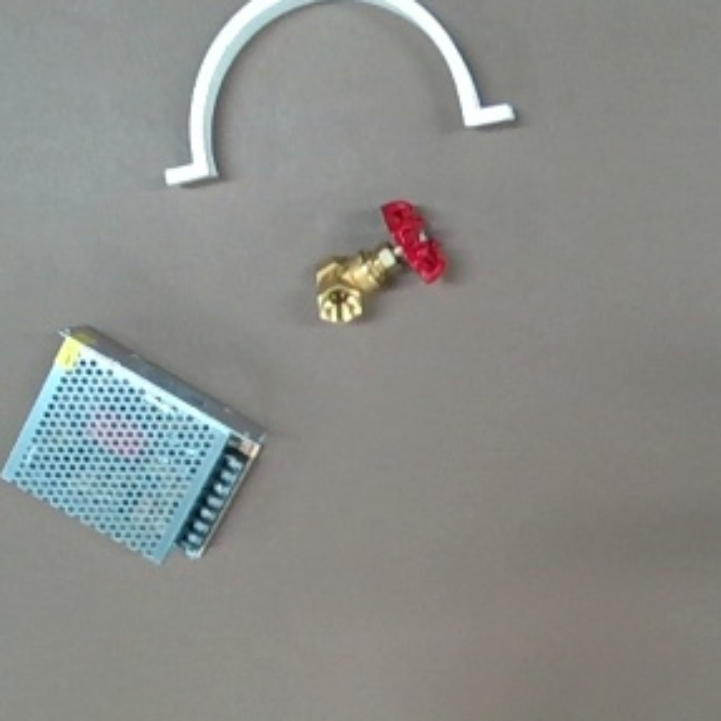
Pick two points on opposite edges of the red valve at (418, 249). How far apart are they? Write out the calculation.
Physical size ≈ 5.0 cm
Opposite edges: (391, 201), (436, 279)
Size in pixels = √((436 − 391)² + (279 − 201)²) = 90 px
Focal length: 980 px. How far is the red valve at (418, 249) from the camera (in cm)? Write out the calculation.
Distance = focal length × physical size ÷ size in pixels = 980 × 5.0 ÷ 90 = 54.4 cm
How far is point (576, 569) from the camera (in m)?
0.63
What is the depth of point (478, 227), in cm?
57.4
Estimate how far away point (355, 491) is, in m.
0.62
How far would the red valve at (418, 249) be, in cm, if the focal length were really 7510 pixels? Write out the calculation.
Distance = focal length × physical size ÷ size in pixels = 7510 × 5.0 ÷ 90 = 417.2 cm
